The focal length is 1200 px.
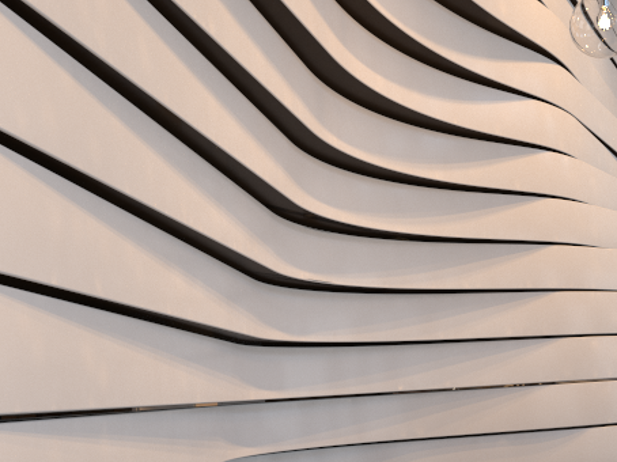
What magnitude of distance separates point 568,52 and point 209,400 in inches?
108

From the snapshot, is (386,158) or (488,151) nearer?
(386,158)

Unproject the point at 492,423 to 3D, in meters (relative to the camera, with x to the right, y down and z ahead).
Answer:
(0.70, 0.73, 4.58)

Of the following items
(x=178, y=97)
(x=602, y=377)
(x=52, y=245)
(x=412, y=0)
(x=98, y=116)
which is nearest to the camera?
(x=52, y=245)

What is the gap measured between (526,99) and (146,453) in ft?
8.88

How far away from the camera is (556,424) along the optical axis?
469 cm

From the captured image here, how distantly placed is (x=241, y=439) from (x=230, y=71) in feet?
4.78

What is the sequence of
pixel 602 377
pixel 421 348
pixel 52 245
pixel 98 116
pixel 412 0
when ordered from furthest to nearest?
pixel 602 377 > pixel 421 348 > pixel 412 0 > pixel 98 116 > pixel 52 245

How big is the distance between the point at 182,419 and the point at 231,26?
932 millimetres

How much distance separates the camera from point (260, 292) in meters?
3.55

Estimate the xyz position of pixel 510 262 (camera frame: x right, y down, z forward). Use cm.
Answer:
(76, 13, 462)

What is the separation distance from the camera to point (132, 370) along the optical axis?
220 cm

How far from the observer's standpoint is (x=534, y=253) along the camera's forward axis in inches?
185

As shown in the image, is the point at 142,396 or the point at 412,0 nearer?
the point at 142,396

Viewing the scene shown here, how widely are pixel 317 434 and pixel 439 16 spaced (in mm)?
1454

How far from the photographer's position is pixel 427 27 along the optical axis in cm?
396

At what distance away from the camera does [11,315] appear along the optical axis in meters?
1.56

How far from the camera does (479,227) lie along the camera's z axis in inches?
177

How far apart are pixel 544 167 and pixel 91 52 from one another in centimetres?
315

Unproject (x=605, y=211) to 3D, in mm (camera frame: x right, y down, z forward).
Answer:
(1233, -71, 5170)

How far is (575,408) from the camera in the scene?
4.74m

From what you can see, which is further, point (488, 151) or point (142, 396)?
point (488, 151)

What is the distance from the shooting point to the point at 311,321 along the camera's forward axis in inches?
156
